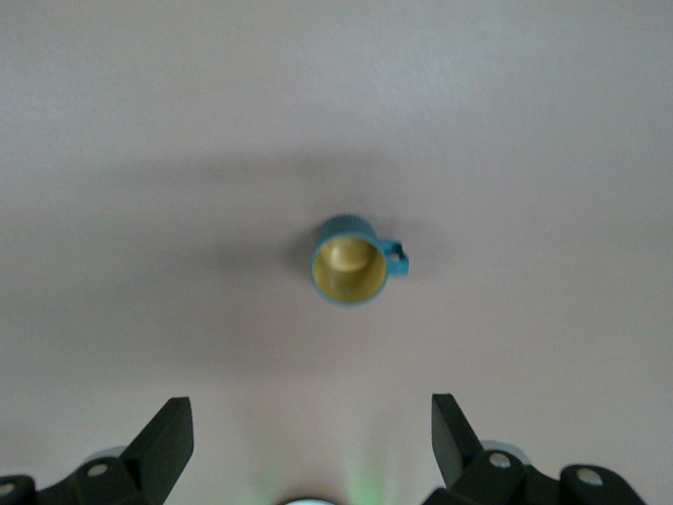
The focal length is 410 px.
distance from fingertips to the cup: 14.2 inches
